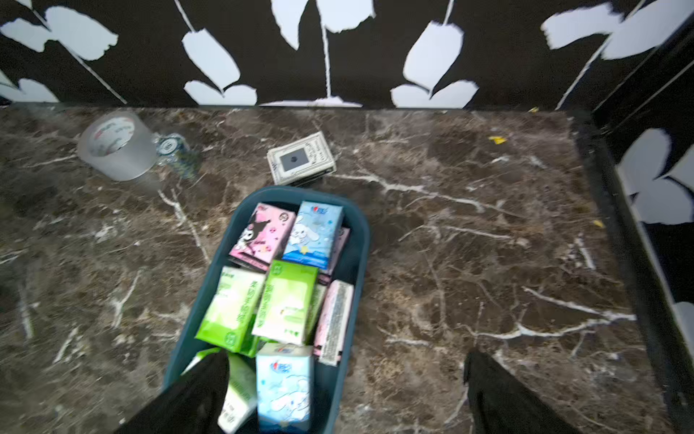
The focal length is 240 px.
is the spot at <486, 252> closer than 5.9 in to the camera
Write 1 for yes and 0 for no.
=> 0
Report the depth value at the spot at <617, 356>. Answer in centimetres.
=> Its depth is about 26.7 cm.
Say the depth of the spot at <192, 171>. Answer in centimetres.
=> Depth: 39.2 cm.
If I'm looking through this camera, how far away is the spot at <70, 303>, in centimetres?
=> Maybe 33.0 cm.
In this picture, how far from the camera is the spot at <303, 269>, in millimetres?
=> Depth: 261 mm.
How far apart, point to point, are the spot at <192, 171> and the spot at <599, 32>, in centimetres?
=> I'd say 60.8 cm.
